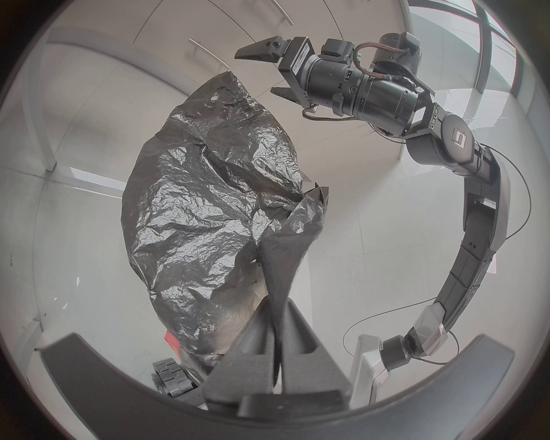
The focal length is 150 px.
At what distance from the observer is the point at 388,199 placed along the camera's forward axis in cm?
80.2

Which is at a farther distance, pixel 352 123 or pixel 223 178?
pixel 352 123

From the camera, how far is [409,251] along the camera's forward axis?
68.6cm

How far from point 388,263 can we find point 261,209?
3.140 ft

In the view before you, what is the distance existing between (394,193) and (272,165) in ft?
3.243

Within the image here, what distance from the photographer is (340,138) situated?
2.185 feet

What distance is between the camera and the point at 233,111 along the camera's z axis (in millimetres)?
166

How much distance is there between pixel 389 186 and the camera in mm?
806

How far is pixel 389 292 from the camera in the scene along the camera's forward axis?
708 millimetres

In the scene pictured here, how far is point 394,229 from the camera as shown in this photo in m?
0.761

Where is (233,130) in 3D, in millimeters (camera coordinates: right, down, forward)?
(-51, -110, 160)

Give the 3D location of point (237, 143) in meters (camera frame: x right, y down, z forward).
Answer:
(-0.043, -0.088, 0.154)

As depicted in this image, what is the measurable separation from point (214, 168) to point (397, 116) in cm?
19.2

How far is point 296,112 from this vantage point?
51.8 cm

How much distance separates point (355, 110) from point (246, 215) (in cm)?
15.8

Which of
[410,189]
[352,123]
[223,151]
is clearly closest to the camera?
[223,151]

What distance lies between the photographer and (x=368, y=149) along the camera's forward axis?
0.737 m

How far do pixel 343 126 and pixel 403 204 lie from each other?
0.604 m

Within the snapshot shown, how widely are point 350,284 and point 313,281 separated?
256mm

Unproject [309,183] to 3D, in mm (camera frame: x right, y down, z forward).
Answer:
(274, -301, 1153)

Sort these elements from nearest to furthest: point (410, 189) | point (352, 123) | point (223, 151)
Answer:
point (223, 151) < point (352, 123) < point (410, 189)

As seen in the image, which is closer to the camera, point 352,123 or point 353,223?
point 352,123
